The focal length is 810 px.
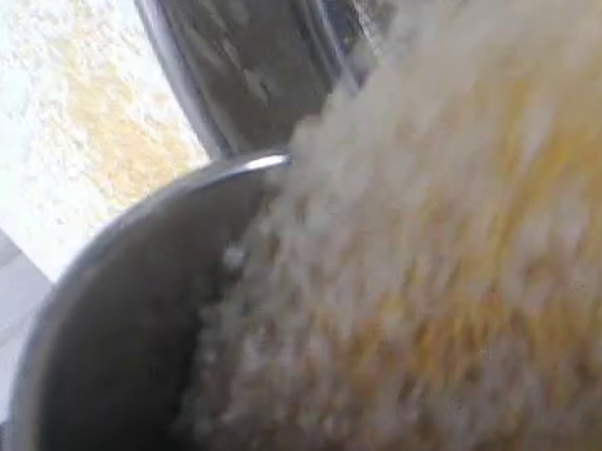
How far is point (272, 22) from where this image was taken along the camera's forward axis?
0.581ft

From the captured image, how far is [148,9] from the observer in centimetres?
15.6

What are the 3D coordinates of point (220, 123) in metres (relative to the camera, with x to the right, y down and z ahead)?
(-0.017, -0.021, 0.169)

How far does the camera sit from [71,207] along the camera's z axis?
409mm

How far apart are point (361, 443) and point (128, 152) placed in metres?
0.26

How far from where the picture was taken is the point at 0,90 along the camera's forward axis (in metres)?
0.37

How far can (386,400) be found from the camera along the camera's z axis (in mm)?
84

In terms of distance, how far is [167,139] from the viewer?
0.30 meters

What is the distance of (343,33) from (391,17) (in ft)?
0.04

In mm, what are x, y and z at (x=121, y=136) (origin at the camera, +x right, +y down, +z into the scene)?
(-71, -35, 324)

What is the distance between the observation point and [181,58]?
16.1 cm

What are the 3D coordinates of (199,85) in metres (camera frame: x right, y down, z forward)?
(-0.020, -0.028, 0.165)

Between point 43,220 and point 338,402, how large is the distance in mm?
391

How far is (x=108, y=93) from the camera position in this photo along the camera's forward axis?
0.31 meters

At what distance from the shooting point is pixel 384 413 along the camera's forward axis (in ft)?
0.28
